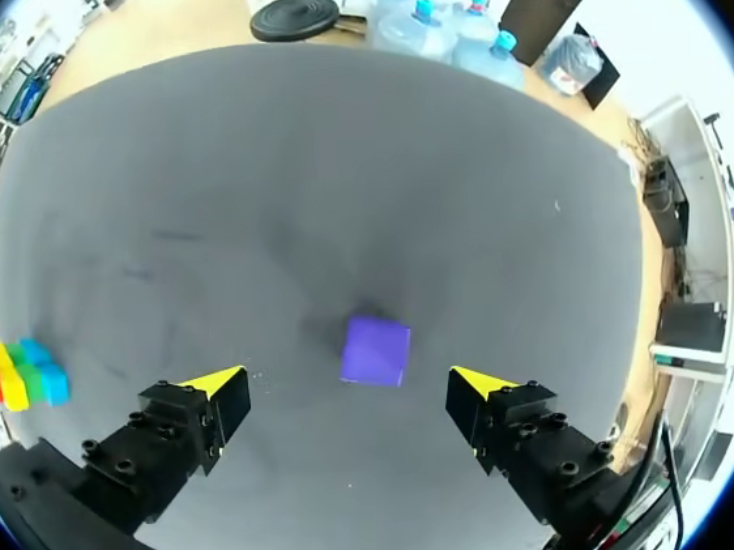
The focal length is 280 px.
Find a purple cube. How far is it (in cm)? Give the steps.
Location: (378, 352)
Edges: (344, 347), (407, 355)
Span in the image = √((407 − 344)² + (355 − 347)²) = 64 px
Real span ≈ 3.1 cm
Depth = focal length × real span / span in the image = 280 × 3.1 / 64 = 13.6 cm
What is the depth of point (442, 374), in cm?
15.8
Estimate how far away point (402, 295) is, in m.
0.16
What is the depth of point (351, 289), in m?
0.16
